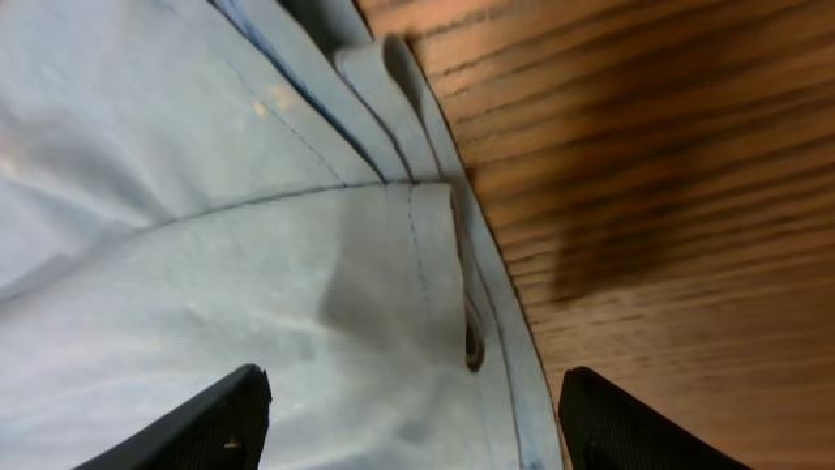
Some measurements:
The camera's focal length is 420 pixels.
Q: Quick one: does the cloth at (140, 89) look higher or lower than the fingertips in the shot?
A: higher
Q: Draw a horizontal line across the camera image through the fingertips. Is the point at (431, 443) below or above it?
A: below
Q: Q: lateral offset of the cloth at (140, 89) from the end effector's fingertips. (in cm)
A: 7 cm to the left
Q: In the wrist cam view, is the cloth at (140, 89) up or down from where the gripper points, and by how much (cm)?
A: 6 cm up
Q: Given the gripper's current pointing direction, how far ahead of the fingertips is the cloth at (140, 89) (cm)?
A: 4 cm
